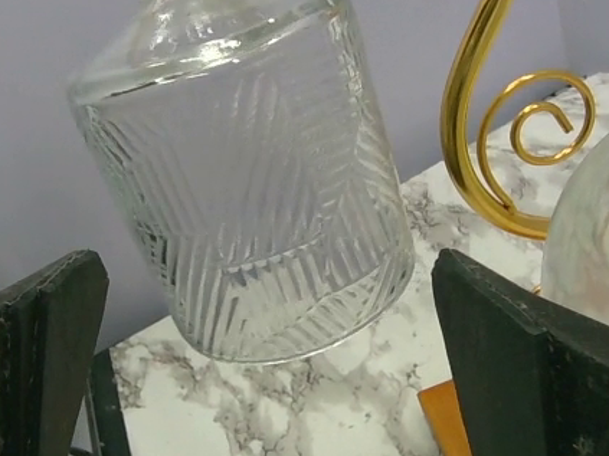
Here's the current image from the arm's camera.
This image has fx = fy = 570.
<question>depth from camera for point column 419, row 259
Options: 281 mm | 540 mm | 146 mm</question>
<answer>540 mm</answer>
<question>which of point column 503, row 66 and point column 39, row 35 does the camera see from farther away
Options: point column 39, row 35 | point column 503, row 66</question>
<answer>point column 503, row 66</answer>
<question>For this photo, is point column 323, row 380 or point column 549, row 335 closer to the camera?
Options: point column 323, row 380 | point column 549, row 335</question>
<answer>point column 549, row 335</answer>
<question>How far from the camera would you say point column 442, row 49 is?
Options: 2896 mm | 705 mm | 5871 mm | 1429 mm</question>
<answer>705 mm</answer>
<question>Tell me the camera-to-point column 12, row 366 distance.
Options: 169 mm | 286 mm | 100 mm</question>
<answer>100 mm</answer>
